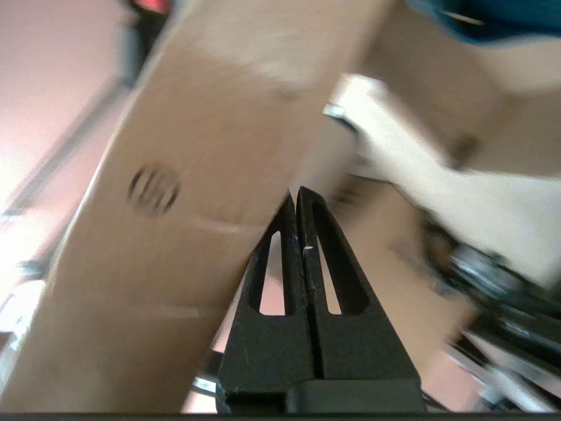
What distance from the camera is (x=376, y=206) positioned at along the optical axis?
102.1cm

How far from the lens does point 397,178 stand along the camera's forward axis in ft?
2.569

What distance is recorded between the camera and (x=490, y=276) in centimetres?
93.3

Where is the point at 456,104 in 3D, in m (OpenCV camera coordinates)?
(0.211, -0.127, 0.462)

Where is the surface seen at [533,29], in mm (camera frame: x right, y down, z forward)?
(193, -138, 293)

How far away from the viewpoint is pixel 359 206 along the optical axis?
1014mm

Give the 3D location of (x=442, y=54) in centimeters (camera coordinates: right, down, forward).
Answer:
(18.8, -18.3, 44.6)

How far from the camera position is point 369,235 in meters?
1.021

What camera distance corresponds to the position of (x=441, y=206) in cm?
76.2

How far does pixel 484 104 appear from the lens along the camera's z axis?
464 mm

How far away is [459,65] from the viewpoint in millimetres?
451

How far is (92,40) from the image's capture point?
38.29 inches
